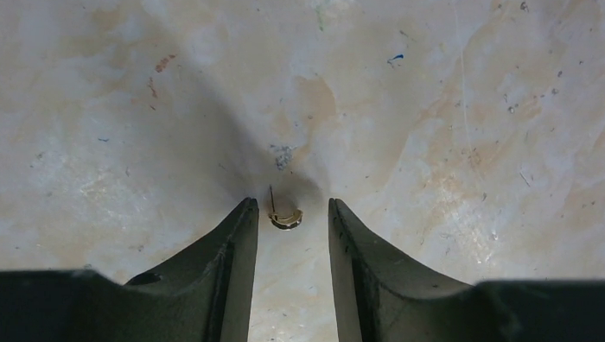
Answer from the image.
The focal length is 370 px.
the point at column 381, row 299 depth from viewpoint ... 6.1 centimetres.
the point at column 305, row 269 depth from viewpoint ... 17.4 centimetres.
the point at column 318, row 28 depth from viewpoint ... 12.9 centimetres.
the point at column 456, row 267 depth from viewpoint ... 19.7 centimetres.
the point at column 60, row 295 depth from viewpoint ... 3.2 centimetres.
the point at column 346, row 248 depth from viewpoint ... 9.7 centimetres.
